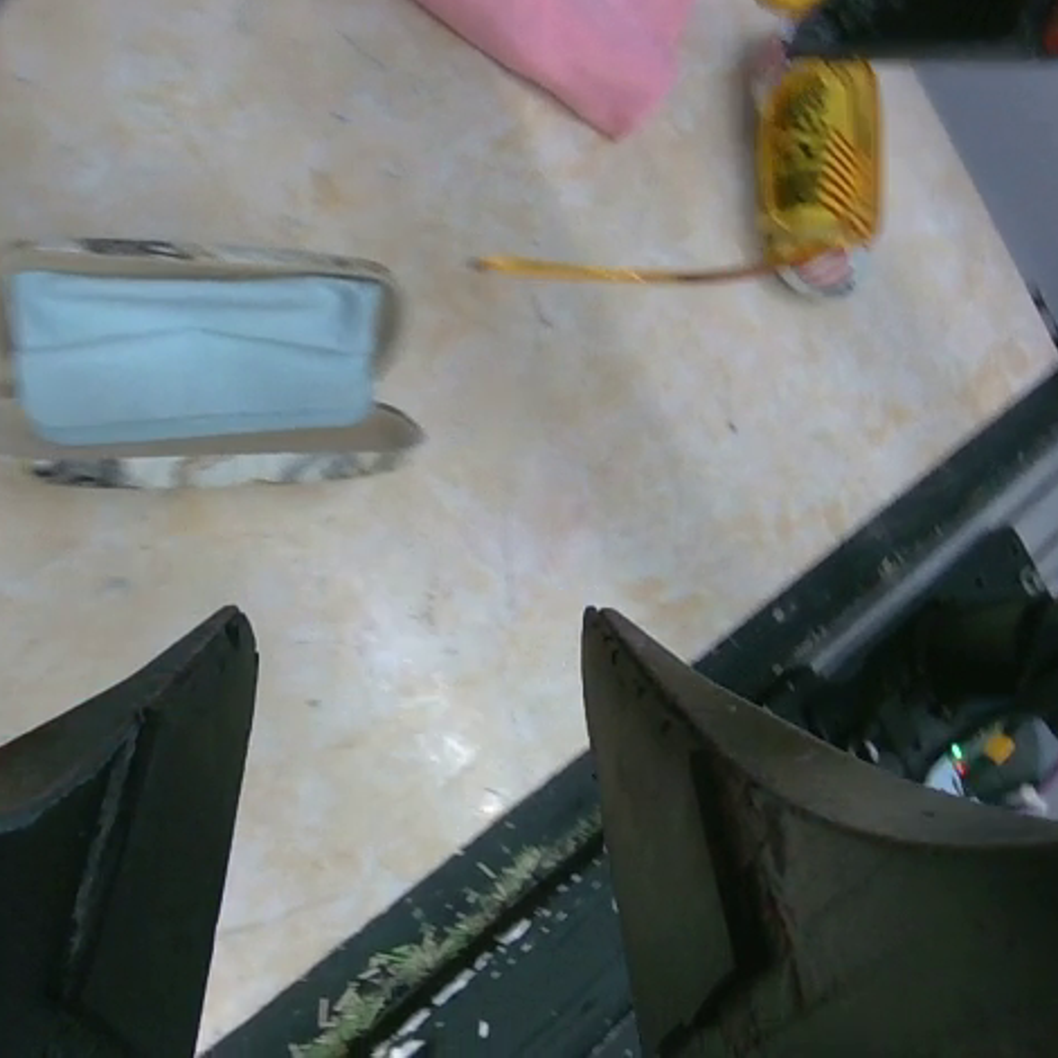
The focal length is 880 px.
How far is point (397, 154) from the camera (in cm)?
40.8
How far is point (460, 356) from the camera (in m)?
0.40
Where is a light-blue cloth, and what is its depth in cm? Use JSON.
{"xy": [120, 359], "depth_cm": 32.8}
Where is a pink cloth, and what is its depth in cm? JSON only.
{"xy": [595, 39], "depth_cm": 42.7}
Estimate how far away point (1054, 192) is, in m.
0.59
